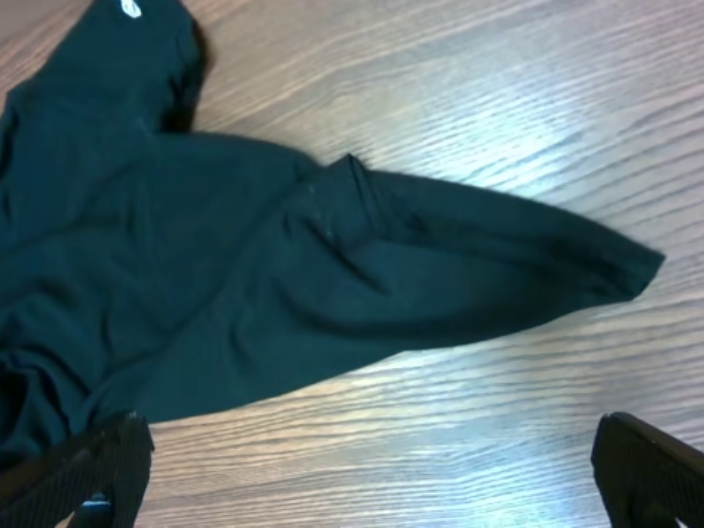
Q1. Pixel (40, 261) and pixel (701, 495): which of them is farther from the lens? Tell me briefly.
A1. Looking at pixel (40, 261) and pixel (701, 495), the one further back is pixel (40, 261).

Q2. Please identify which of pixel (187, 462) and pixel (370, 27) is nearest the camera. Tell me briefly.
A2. The nearer to the camera, of pixel (187, 462) and pixel (370, 27), is pixel (370, 27).

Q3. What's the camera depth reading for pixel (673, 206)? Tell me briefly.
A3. Measured from the camera, pixel (673, 206) is 29.0 cm away.

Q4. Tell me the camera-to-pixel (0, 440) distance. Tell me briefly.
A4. From the lens, pixel (0, 440) is about 45.1 cm away.

